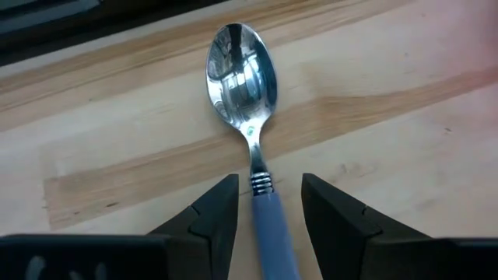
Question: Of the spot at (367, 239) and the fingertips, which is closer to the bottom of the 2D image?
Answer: The spot at (367, 239) is closer to the bottom edge than the fingertips.

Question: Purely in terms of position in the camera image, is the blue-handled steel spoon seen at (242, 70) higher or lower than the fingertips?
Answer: The blue-handled steel spoon seen at (242, 70) is higher in the camera image.

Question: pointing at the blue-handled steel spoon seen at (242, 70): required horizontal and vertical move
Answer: Translate 1.4 centimetres left and 4.6 centimetres up.

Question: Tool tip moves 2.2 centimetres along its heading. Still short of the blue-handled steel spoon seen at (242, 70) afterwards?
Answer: yes

